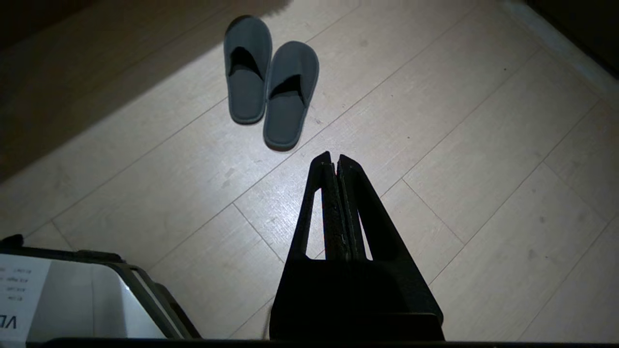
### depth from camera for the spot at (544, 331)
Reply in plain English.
About 64.8 cm.

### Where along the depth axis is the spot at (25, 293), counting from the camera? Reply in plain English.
About 35.2 cm from the camera.

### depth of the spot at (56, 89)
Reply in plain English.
The spot at (56, 89) sits about 67.3 cm away.

